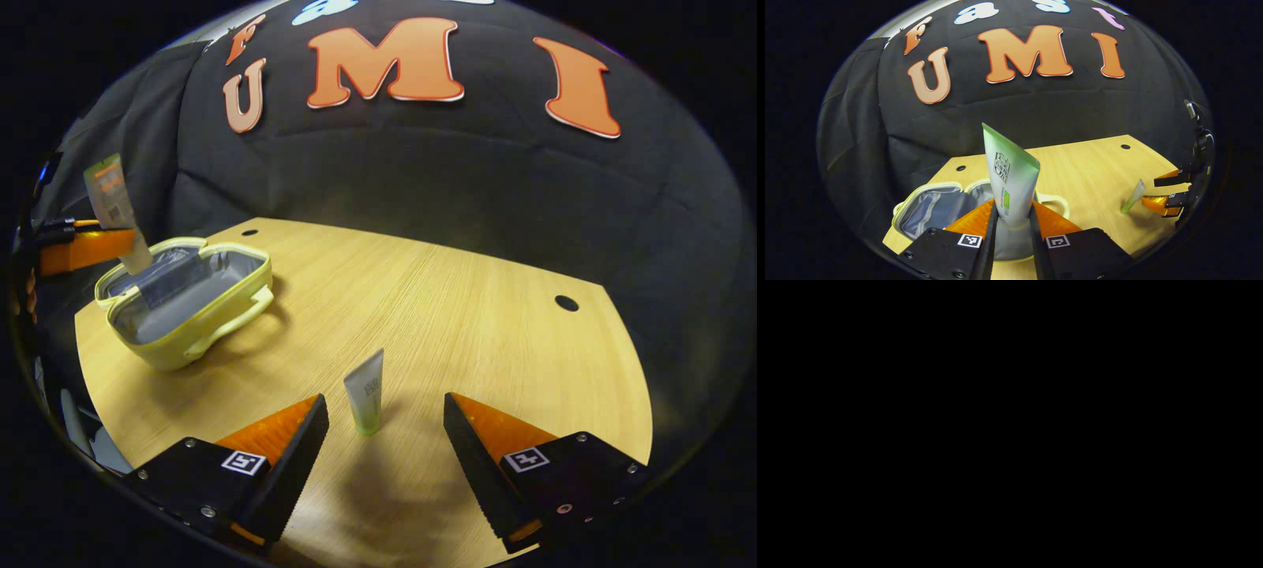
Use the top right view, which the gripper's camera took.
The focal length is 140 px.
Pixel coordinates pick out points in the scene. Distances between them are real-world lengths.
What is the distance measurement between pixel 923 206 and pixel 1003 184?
0.459 meters

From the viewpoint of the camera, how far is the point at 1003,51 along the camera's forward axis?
0.438 m

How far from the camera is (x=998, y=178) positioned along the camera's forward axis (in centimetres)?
9.4

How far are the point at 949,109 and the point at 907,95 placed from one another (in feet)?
1.076

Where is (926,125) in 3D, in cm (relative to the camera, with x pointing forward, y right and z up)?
(63.4, -49.1, 9.7)

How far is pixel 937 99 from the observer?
55.9 cm

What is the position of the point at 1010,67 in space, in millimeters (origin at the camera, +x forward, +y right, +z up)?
(483, -16, 348)

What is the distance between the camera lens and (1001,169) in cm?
9.0

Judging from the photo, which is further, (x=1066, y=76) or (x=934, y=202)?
(x=1066, y=76)

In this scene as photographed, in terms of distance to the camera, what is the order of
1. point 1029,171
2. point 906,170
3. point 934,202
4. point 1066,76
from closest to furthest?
point 1029,171
point 934,202
point 1066,76
point 906,170

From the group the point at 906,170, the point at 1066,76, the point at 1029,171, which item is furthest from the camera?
the point at 906,170

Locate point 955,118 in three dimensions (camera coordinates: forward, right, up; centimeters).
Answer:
(62.1, -29.7, 12.6)

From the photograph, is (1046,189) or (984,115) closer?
(1046,189)

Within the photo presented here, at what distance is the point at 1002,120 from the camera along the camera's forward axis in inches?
24.32

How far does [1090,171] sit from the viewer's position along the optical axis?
1.433 ft

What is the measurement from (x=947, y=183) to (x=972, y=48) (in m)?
0.641

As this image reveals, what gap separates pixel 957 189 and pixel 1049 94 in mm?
566

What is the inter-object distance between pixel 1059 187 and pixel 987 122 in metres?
0.455

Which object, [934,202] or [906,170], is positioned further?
[906,170]

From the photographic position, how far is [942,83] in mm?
517

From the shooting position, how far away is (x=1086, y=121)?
0.598 meters

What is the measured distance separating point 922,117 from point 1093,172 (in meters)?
0.878

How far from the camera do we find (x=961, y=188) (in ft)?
1.242
